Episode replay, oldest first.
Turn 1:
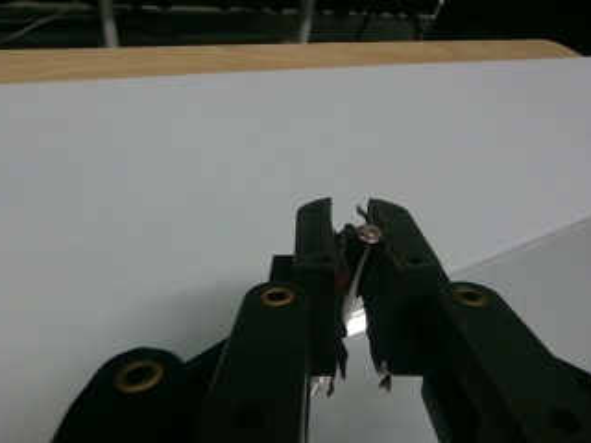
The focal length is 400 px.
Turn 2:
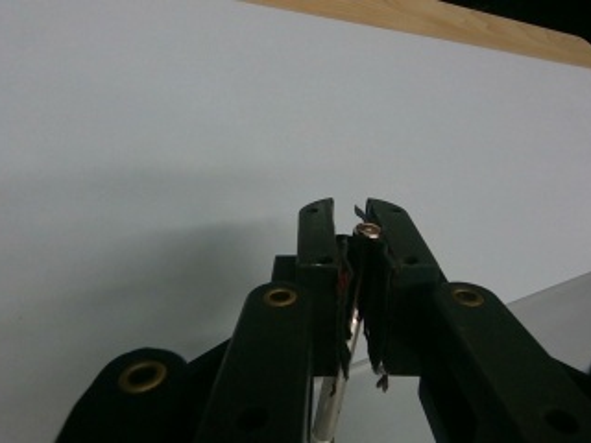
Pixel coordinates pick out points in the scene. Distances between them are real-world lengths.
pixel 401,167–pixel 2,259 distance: 16.2 centimetres
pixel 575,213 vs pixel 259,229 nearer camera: Pixel 259,229
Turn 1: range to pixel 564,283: 18.0 centimetres
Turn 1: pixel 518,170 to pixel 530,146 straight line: 4.0 centimetres
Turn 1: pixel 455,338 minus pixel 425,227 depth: -13.0 centimetres
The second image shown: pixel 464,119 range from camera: 24.5 centimetres
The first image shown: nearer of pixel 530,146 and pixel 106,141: Pixel 106,141
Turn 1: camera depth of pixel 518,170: 24.5 centimetres
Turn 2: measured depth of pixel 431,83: 25.0 centimetres
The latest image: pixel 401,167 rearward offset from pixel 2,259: 8.6 centimetres
